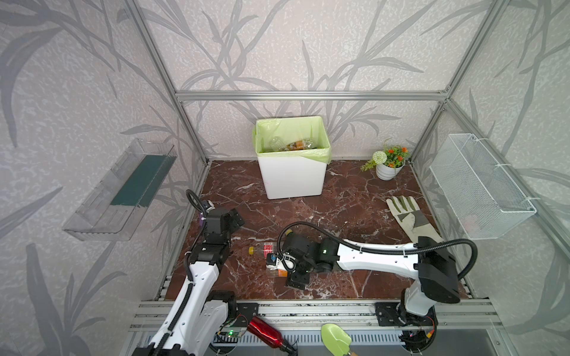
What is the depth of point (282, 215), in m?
1.010
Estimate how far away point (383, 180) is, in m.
1.143
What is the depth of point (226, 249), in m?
0.596
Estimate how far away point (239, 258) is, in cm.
88.2
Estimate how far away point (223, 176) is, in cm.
116.8
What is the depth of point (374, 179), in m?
1.155
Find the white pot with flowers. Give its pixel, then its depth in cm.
(386, 163), 104.7 cm
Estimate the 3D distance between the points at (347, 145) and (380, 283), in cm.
70.8
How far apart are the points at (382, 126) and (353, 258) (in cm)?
82.4
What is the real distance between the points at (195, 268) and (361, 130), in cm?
97.1
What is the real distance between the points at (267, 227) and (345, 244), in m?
0.506
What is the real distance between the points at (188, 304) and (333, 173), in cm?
88.5
